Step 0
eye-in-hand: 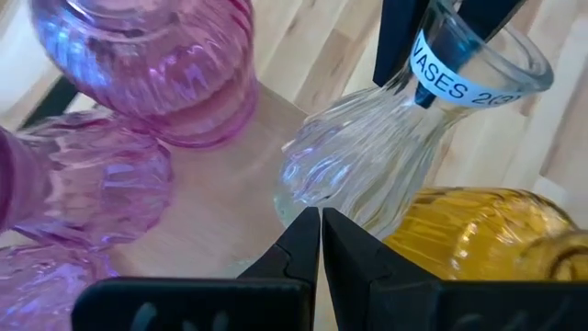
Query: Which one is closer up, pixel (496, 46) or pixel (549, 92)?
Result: Pixel (496, 46)
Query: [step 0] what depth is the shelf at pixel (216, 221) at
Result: 17.0 cm
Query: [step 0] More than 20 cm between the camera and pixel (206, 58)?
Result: No
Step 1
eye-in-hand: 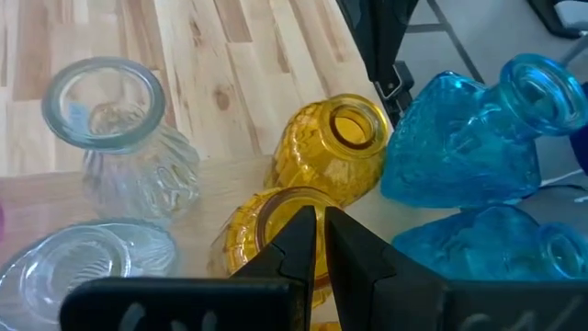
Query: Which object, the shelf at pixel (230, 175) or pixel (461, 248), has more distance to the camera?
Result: The shelf at pixel (230, 175)
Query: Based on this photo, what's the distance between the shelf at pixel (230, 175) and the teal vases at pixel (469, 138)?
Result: 15.7 cm
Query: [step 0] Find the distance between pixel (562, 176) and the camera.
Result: 37.2 cm
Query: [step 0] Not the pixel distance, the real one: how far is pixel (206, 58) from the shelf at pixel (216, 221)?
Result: 11.0 cm
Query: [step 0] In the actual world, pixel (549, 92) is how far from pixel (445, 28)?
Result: 42.4 cm
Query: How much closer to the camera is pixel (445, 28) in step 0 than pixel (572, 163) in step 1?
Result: 69.6 cm
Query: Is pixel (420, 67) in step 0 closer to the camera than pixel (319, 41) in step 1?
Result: Yes
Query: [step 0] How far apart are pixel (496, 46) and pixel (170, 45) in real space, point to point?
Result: 8.2 cm
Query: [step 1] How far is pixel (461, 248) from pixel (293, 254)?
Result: 12.9 cm
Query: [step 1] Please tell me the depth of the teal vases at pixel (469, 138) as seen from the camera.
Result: 16.4 cm
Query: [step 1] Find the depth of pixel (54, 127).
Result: 9.4 cm
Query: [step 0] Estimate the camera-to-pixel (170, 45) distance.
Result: 7.2 cm
